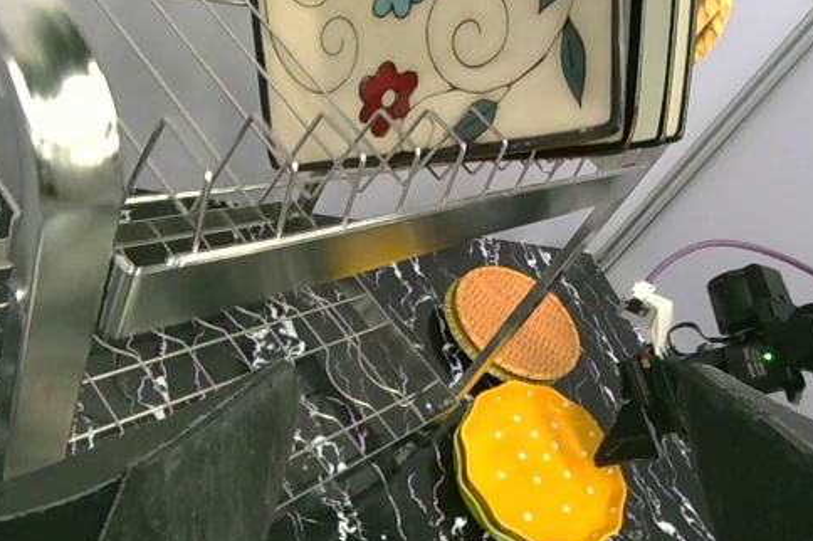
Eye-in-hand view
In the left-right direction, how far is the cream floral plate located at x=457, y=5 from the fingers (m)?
0.022 m left

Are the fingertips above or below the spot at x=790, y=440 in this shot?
above

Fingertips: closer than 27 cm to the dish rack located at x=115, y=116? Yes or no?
yes

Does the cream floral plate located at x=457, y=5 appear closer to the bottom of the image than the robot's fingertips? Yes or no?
no

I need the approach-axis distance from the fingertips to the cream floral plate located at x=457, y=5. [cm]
around 23.4 cm

